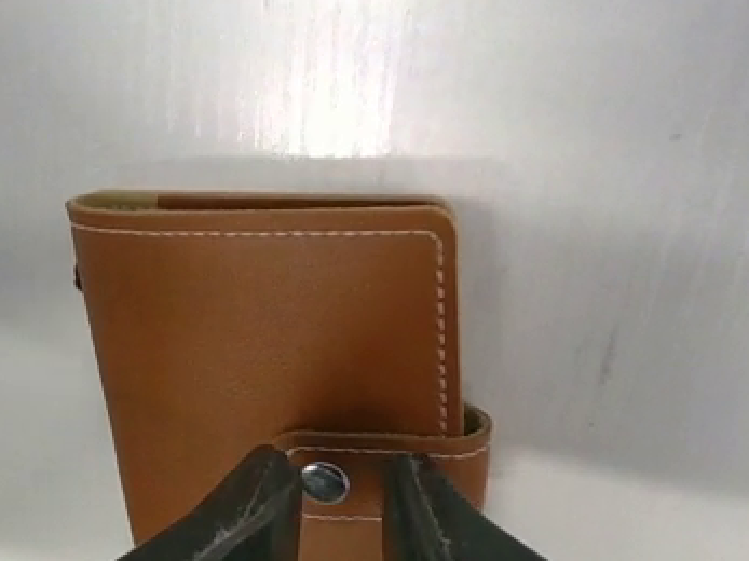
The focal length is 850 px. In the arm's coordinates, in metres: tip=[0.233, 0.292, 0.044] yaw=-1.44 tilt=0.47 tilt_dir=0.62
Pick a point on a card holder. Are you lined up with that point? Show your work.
Card holder: at (288, 322)
Where the gripper would land: (367, 417)
Error right in the picture ≈ -0.015 m
Error up in the picture ≈ 0.020 m
Picture right, in the arm's axes = (cos(yaw), sin(yaw)) = (cos(-1.44), sin(-1.44)) = (0.130, -0.991)
Picture up, in the arm's axes = (-sin(yaw), cos(yaw)) = (0.991, 0.130)
Move = error right × picture right + error up × picture up = -0.015 × (0.130, -0.991) + 0.020 × (0.991, 0.130) = (0.018, 0.017) m
New position = tip + move = (0.233, 0.292) + (0.018, 0.017) = (0.251, 0.309) m
Length of the move = √(0.018² + 0.017²) = 0.025 m
Lined up (within 0.02 m)? 0.025 ≥ 0.02, so no
